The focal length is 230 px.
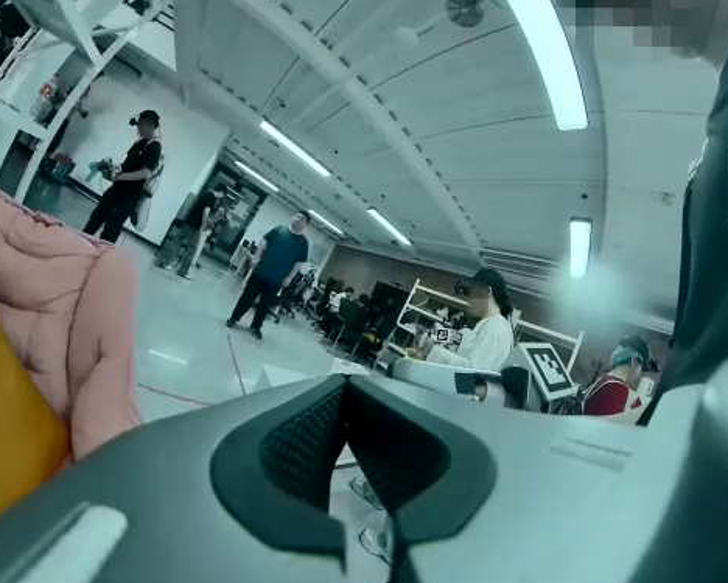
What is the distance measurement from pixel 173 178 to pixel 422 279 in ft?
17.686

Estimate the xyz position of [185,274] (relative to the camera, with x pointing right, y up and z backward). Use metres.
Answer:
(-3.061, 0.232, -3.392)

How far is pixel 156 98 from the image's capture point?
2.346 metres

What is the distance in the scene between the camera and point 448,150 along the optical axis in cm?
221.2

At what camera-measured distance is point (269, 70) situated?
1885 mm

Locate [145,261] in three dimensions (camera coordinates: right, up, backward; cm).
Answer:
(-326.9, 36.2, -266.1)

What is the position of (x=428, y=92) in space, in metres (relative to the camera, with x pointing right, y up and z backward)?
(0.606, 1.717, -1.605)

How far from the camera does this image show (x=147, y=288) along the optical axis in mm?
2103

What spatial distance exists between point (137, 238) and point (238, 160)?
2.599 meters

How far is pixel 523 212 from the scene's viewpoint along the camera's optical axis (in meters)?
2.577

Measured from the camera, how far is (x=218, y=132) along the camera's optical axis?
3.385 meters

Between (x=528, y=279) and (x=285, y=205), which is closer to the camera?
(x=528, y=279)

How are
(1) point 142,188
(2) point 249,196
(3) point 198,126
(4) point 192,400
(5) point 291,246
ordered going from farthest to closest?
(2) point 249,196, (3) point 198,126, (5) point 291,246, (1) point 142,188, (4) point 192,400

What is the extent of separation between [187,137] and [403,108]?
12.953 ft

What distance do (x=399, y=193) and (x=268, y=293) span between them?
2578 mm

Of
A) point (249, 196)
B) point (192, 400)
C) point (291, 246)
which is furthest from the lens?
point (249, 196)

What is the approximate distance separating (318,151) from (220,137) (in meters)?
2.129

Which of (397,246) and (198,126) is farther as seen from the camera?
(397,246)

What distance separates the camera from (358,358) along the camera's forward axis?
4.311m

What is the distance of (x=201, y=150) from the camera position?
10.878ft

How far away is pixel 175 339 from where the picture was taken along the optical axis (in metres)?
1.720

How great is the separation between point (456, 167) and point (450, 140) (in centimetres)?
41.3

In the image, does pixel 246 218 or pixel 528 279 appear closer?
pixel 528 279
